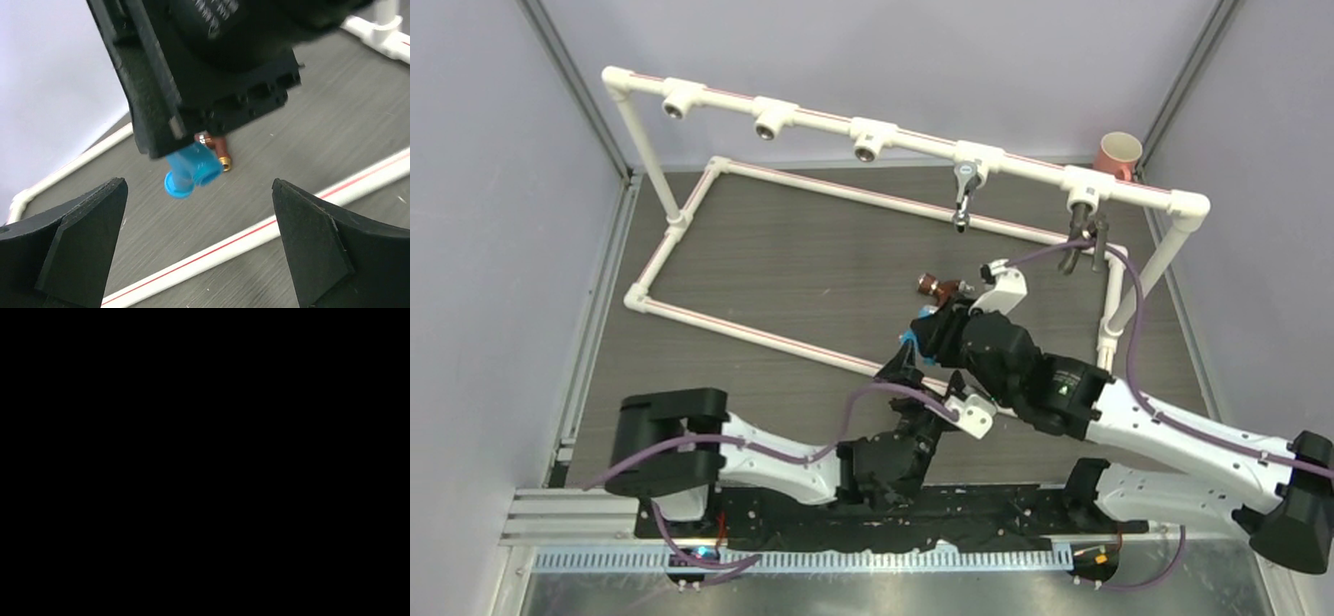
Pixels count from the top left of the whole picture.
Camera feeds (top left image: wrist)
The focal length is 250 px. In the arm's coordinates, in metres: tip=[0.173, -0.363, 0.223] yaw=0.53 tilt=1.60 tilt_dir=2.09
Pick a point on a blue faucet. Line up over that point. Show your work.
Blue faucet: pixel (189, 170)
Spot straight below the gripper: (200, 186)
Gap right in the image ~ -0.004 m
Gap up in the image ~ 0.008 m
Image right, in the arm's axes = (cos(yaw), sin(yaw)) = (cos(0.53), sin(0.53)) = (0.863, 0.506)
Image up, in the arm's axes = (-sin(yaw), cos(yaw)) = (-0.506, 0.863)
Move = gap right * image right + gap up * image up = -0.004 * (0.863, 0.506) + 0.008 * (-0.506, 0.863) = (-0.008, 0.005) m
New position = tip + move = (0.173, -0.363) + (-0.008, 0.005) = (0.165, -0.358) m
Distance to move = sqrt((-0.008)**2 + 0.005**2) = 0.009 m
Lined up before the move (within 0.02 m)? 0.009 < 0.02, so yes
